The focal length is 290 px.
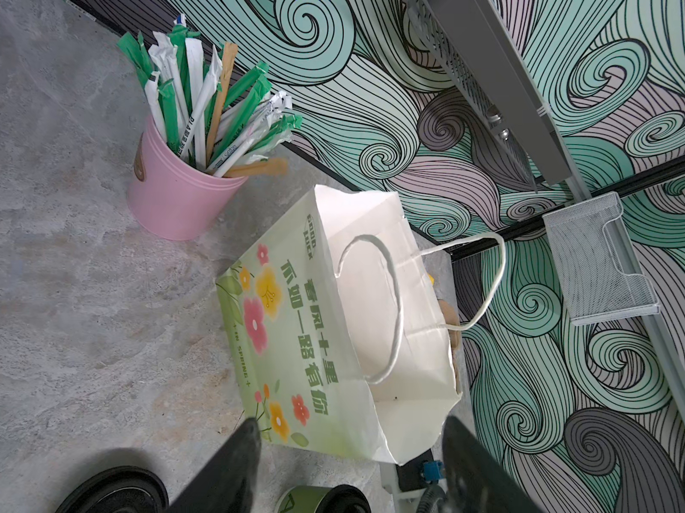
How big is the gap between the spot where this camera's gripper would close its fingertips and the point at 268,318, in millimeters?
235

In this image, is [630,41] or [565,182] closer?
[630,41]

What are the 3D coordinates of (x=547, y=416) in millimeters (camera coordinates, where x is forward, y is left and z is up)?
(686, -508, -370)

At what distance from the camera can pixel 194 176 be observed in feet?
0.965

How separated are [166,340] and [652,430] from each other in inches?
35.41

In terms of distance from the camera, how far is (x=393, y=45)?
0.493 m

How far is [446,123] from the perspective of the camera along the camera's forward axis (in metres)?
0.605

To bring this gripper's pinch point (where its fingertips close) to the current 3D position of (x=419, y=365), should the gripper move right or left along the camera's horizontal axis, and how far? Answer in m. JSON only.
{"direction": "right", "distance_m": 0.079}

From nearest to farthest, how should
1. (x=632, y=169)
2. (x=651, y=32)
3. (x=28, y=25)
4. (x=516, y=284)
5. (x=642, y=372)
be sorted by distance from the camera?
(x=28, y=25) → (x=651, y=32) → (x=642, y=372) → (x=632, y=169) → (x=516, y=284)

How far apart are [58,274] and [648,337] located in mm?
1011

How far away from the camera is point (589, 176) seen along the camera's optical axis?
69.5cm

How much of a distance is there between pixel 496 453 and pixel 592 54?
0.850m

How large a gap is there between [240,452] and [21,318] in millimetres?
356

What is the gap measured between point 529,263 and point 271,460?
0.807 meters

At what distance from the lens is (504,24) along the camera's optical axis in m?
0.429

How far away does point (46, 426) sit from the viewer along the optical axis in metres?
0.276

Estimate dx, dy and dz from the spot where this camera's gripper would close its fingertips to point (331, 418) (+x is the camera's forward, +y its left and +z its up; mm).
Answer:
(154, 13, -80)

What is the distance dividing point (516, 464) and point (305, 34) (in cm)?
99.7

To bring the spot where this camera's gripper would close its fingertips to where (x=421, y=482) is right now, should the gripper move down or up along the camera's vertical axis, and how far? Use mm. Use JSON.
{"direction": "down", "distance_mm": 139}

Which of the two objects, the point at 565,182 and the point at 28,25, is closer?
the point at 28,25

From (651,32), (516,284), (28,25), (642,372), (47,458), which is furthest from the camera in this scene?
(516,284)

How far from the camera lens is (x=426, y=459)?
269 millimetres

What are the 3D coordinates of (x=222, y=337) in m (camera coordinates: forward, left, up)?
(0.403, 0.165, -0.105)

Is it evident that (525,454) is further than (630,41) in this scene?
Yes

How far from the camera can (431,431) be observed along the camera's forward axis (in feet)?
0.858

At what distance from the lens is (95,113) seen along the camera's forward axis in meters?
0.391

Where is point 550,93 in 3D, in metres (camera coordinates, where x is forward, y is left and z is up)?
(0.529, -0.389, 0.285)
